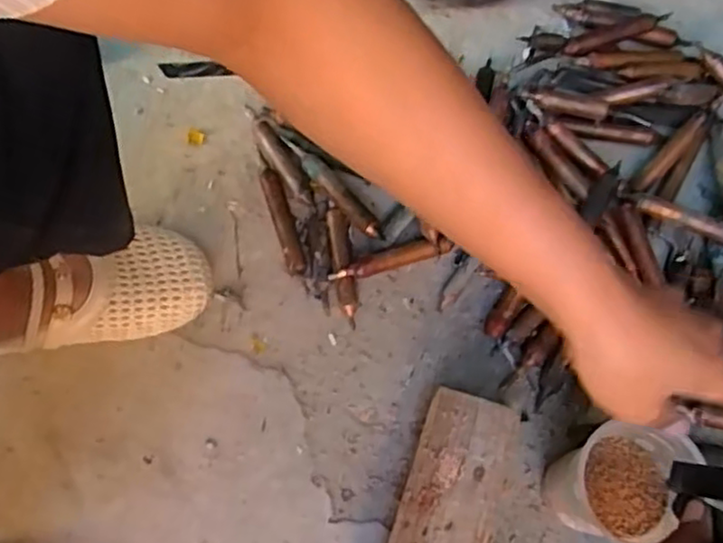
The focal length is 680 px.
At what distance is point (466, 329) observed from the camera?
24.26 inches

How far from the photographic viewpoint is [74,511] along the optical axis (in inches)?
22.15

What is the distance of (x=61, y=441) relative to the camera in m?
0.579

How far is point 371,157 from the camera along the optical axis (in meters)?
0.312

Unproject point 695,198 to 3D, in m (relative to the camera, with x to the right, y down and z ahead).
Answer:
(0.318, -0.069, 0.648)

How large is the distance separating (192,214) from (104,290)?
0.389 ft

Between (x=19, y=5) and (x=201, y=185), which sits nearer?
(x=19, y=5)

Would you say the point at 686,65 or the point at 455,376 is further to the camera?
the point at 686,65

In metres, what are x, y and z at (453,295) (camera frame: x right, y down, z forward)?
(0.083, 0.022, 0.617)

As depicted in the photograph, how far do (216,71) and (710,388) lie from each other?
1.774 feet

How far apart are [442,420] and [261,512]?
0.170 meters

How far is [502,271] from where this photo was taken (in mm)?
332

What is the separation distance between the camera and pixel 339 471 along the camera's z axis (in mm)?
577

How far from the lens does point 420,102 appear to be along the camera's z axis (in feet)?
0.948

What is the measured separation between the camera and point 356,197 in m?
0.638

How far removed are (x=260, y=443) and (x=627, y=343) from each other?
34.9 cm

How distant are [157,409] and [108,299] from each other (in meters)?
0.105

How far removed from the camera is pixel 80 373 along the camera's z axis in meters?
0.592

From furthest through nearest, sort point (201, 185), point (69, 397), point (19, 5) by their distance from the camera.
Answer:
point (201, 185) → point (69, 397) → point (19, 5)

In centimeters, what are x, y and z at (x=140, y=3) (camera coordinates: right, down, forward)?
(-7.8, -9.5, 24.0)

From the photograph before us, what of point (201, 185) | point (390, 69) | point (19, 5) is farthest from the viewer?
point (201, 185)

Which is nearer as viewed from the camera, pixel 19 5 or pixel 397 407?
pixel 19 5

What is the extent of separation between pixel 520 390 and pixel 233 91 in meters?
0.401
